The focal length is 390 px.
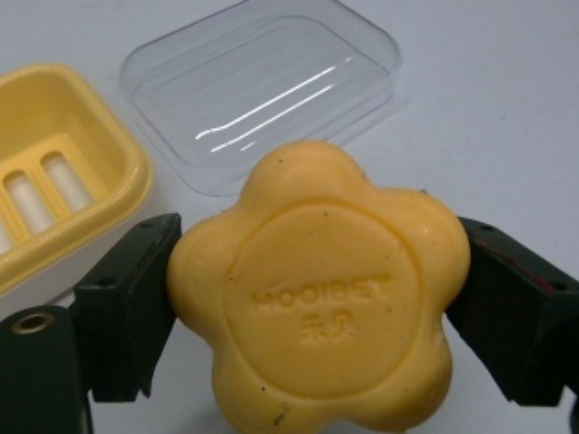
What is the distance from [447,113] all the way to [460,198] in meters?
0.05

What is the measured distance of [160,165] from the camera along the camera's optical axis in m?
0.18

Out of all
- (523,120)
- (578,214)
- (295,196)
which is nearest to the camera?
(295,196)

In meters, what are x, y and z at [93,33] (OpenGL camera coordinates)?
(-0.121, 0.113, -0.235)

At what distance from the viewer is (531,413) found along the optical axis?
0.447 ft

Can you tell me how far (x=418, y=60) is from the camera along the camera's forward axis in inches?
9.09

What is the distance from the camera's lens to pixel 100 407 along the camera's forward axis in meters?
0.13

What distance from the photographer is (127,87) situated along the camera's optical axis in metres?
0.21

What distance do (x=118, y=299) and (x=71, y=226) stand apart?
77mm

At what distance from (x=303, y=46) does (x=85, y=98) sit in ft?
0.43

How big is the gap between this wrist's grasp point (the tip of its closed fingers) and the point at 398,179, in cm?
8.9

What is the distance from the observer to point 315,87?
216mm

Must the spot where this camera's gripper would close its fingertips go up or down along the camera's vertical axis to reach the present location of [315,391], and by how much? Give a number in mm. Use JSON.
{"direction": "down", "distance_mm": 24}

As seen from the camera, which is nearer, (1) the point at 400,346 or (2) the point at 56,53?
(1) the point at 400,346

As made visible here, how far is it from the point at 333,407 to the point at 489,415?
0.311 feet

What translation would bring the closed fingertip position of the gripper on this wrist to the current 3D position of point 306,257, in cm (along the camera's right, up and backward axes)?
(-0.1, 0.1, 4.6)

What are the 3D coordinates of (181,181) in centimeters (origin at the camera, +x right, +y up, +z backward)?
(-5.0, 1.6, -18.0)

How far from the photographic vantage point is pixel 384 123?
204 mm

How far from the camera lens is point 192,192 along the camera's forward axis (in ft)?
0.58

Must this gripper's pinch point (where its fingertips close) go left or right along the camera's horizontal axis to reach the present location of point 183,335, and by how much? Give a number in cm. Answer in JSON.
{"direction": "left", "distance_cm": 4.3}

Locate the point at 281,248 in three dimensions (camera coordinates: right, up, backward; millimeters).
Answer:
(-1, -5, -68)

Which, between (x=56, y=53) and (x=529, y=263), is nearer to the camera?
(x=529, y=263)

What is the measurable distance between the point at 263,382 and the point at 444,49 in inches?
9.13

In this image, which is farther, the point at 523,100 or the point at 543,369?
the point at 523,100

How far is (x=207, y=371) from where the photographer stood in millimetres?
138

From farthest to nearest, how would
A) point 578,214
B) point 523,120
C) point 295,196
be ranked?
point 523,120 > point 578,214 > point 295,196

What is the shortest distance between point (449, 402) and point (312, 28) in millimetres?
215
